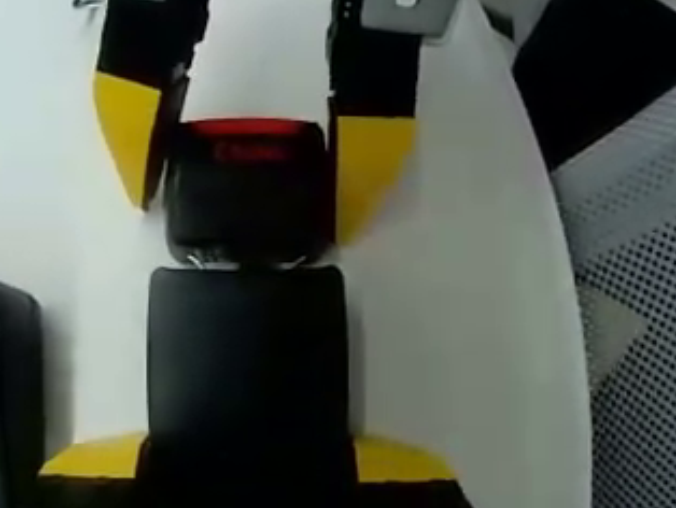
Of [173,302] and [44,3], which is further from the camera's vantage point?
[44,3]

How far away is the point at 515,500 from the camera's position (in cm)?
13.4

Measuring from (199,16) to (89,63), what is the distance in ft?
0.28

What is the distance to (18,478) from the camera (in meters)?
0.09

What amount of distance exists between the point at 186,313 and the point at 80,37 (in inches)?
6.00

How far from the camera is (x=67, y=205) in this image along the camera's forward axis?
0.14 m

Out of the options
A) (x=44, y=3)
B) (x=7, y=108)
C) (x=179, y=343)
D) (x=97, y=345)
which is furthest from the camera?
(x=44, y=3)

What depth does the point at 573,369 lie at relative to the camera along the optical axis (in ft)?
0.51

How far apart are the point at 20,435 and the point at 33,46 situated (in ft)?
0.56

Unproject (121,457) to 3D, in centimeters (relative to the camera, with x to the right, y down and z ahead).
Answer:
(-4.5, 4.7, 8.6)

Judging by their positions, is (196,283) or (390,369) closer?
(196,283)

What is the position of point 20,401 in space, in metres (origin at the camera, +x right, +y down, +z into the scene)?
(-0.084, 0.043, 0.098)

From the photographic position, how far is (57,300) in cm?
12.6

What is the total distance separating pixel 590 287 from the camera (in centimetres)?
17.3

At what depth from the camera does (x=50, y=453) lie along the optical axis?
0.357 ft

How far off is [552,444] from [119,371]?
0.15 metres

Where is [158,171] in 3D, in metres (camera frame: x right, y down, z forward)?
(-0.056, -0.026, 0.134)

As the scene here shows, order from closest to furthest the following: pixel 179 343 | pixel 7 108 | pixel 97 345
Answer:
pixel 179 343, pixel 97 345, pixel 7 108

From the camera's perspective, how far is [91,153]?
147 millimetres

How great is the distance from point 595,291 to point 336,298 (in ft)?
0.41

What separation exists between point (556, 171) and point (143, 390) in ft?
0.61

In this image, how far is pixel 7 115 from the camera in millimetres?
145

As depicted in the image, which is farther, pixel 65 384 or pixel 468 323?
pixel 468 323
